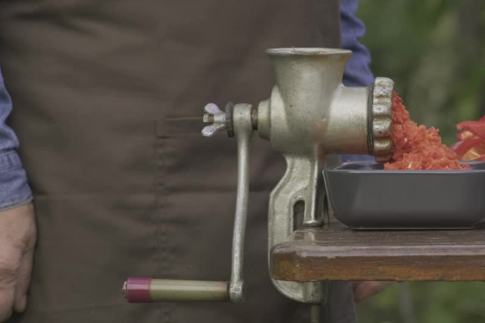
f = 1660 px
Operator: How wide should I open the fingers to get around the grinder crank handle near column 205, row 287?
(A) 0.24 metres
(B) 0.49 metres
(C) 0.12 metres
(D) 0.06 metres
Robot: C
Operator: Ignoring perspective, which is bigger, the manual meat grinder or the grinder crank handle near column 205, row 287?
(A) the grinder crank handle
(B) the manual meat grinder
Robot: B
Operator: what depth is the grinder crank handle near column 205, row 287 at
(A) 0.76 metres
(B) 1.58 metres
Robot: B
